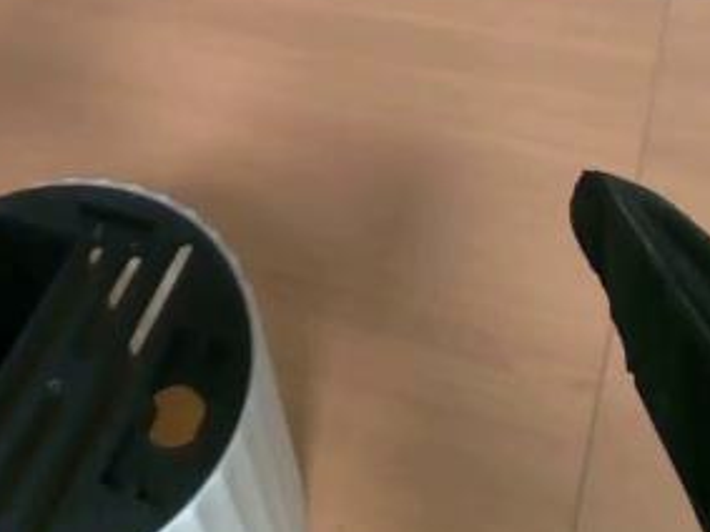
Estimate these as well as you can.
1. checking depth order, the point at [508, 432] or the point at [538, 23] nearer the camera?
1: the point at [508, 432] 2: the point at [538, 23]
1: the point at [508, 432]
2. checking depth order, the point at [485, 390] or the holder at [166, 513] nearer the camera?
1: the holder at [166, 513] 2: the point at [485, 390]
1: the holder at [166, 513]
3. checking depth order, the point at [553, 124] or the point at [583, 445] nearer the camera?
1: the point at [553, 124] 2: the point at [583, 445]
2: the point at [583, 445]
4. checking depth order, the point at [503, 269] or the point at [678, 16] nearer the camera?
1: the point at [678, 16] 2: the point at [503, 269]
2: the point at [503, 269]
